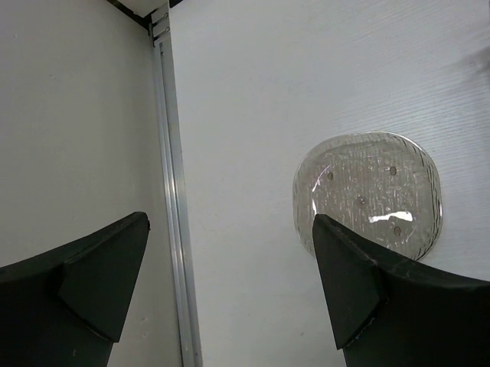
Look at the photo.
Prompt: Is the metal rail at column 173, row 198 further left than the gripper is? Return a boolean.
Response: true

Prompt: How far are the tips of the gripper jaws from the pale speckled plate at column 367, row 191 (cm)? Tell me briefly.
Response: The pale speckled plate at column 367, row 191 is 22.2 cm away.

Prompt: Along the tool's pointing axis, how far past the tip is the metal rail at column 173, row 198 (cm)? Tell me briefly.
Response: Close to 22.5 cm.

